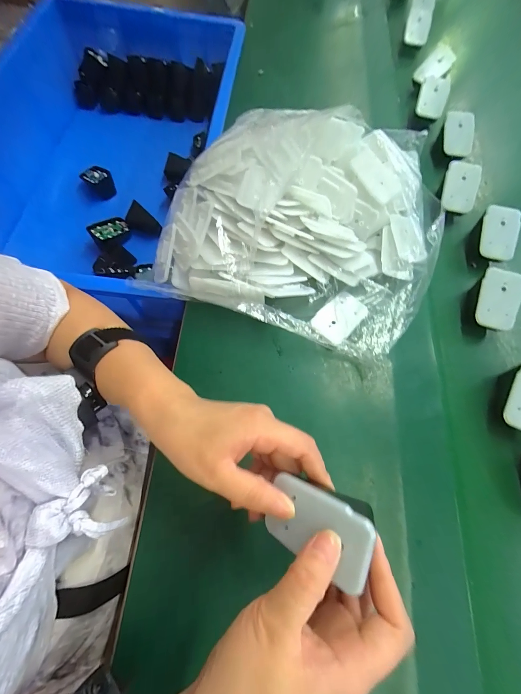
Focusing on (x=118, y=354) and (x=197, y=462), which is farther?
(x=118, y=354)

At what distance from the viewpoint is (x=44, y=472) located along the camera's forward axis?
0.18m

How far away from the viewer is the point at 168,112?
0.62 meters

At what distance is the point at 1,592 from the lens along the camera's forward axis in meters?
0.16

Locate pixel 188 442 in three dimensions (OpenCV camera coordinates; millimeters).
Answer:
(-48, 63, 185)

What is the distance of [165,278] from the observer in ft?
1.09

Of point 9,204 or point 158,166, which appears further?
point 9,204

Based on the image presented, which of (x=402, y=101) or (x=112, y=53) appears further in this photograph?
(x=112, y=53)

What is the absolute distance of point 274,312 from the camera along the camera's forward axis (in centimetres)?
30.5

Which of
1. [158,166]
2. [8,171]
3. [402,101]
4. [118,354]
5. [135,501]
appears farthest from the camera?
[8,171]

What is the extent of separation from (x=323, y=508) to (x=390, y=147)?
0.42 m

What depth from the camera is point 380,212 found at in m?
0.35

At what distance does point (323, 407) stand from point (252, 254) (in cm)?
19.3

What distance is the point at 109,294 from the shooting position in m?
0.35

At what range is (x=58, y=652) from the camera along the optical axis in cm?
24.6

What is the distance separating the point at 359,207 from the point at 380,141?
0.319ft

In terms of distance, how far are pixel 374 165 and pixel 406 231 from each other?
92mm

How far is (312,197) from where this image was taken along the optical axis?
0.33 metres

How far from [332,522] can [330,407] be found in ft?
0.51

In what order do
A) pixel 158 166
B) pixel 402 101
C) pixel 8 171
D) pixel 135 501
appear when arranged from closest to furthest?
1. pixel 135 501
2. pixel 402 101
3. pixel 158 166
4. pixel 8 171

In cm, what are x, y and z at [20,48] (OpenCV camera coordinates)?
(-59.9, -74.3, 69.9)

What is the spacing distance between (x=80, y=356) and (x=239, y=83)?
636mm

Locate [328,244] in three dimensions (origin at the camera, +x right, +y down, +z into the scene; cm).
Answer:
(8.3, -12.5, 34.2)
